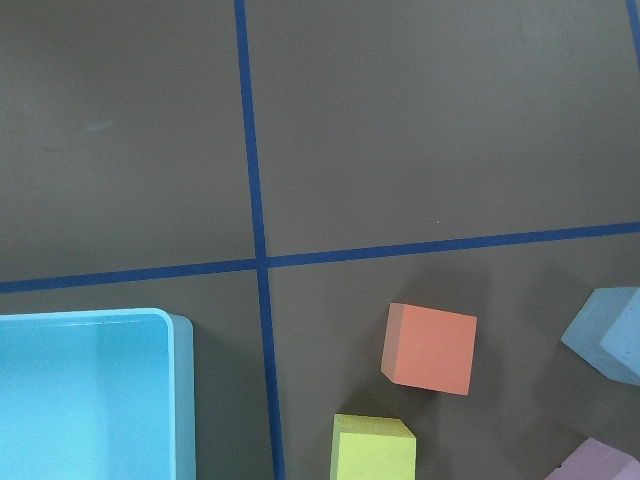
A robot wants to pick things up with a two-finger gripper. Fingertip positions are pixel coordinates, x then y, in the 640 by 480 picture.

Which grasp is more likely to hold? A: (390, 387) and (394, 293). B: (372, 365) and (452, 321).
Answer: A

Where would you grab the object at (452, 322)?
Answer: [[415, 392], [432, 298]]

